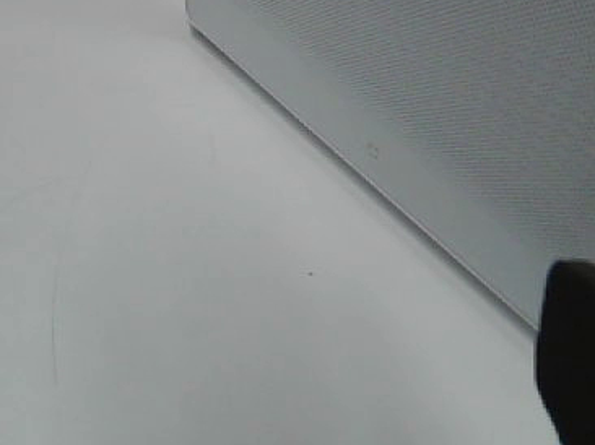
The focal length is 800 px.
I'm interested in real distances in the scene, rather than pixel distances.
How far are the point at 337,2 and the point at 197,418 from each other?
0.216 metres

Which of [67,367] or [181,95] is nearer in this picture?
[67,367]

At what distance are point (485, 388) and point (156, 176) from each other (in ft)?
0.702

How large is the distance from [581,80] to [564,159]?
3.9cm

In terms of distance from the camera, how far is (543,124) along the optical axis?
34.0 cm

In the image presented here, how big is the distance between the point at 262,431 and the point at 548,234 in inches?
6.23

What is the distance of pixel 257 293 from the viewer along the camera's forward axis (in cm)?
42.7

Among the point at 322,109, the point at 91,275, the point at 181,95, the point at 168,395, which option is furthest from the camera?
the point at 181,95

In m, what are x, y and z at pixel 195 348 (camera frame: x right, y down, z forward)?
(-0.051, 0.063, 0.406)

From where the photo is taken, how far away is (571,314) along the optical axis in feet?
0.386

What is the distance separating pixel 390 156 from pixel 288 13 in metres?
0.098

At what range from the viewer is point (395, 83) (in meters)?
0.401

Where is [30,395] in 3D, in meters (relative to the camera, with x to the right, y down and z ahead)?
(-0.129, 0.083, 0.385)

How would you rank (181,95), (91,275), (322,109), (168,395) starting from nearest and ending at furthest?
(168,395) → (91,275) → (322,109) → (181,95)

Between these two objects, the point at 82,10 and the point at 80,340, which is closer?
the point at 80,340

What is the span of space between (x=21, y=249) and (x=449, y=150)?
23.4 centimetres

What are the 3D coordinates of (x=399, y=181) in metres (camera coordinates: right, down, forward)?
(0.056, -0.023, 0.447)

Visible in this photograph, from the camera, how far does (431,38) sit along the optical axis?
36.4 cm

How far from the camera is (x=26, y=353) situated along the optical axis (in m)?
0.397

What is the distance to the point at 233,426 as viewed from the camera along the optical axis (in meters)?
0.383

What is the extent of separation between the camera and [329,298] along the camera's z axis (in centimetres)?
42.8

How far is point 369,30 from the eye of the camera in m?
0.395

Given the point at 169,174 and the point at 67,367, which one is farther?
the point at 169,174
